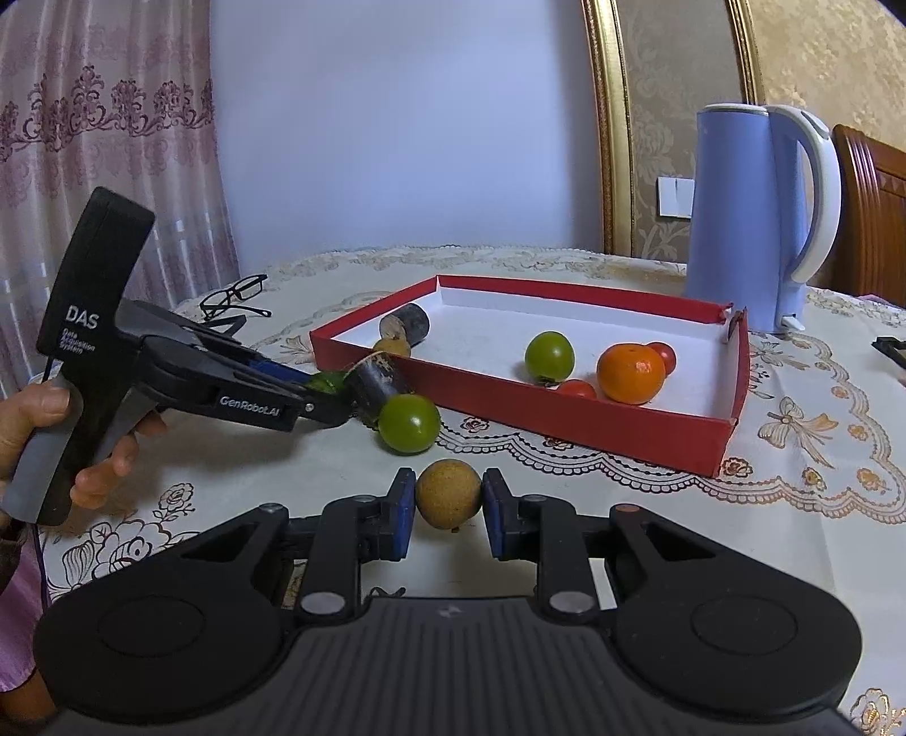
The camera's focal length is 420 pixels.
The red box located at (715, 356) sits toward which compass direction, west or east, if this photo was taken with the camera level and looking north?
east

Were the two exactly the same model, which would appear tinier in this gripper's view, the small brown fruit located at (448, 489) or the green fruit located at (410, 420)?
the green fruit

